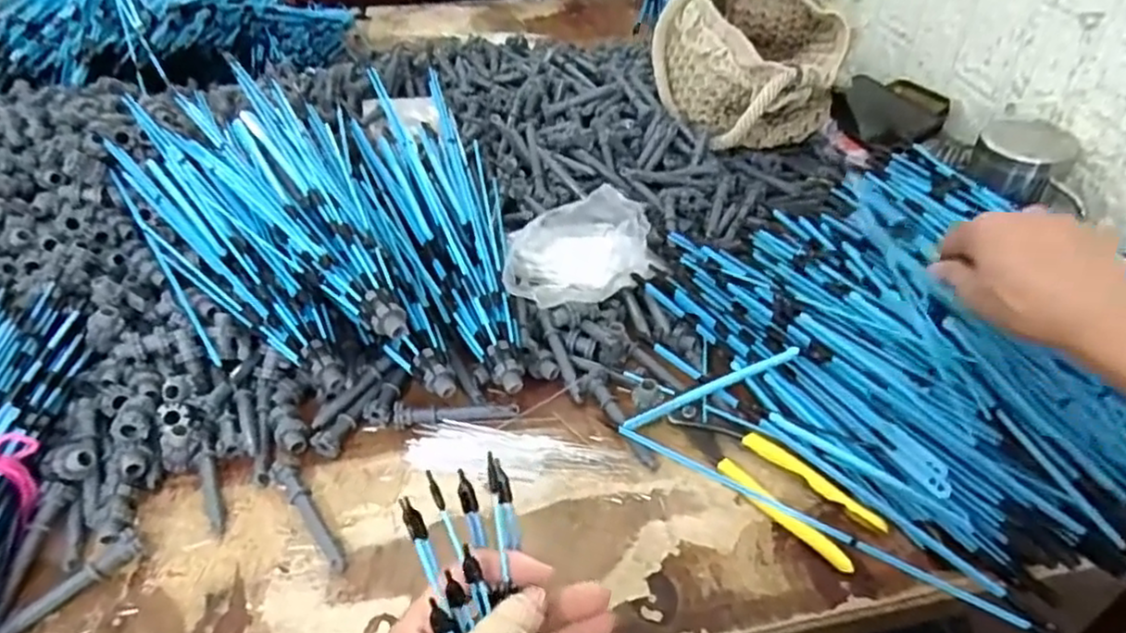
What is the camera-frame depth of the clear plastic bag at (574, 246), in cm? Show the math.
Edge pixels: (505, 289), (648, 220)
Real size across the line of sight: about 14.0 cm
Apparent size = sqrt((648 - 505)^2 + (289 - 220)^2) = 159 px
Focal length: about 710 px
Distance from the camera = focal length * real size / apparent size = 710 * 14.0 / 159 = 62.5 cm
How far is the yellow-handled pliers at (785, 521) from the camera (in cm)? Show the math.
Edge pixels: (668, 420), (842, 552)
Real size across the line of sight: about 15.6 cm
Apparent size = sqrt((842 - 668)^2 + (552 - 420)^2) = 218 px
Distance from the camera = focal length * real size / apparent size = 710 * 15.6 / 218 = 50.8 cm
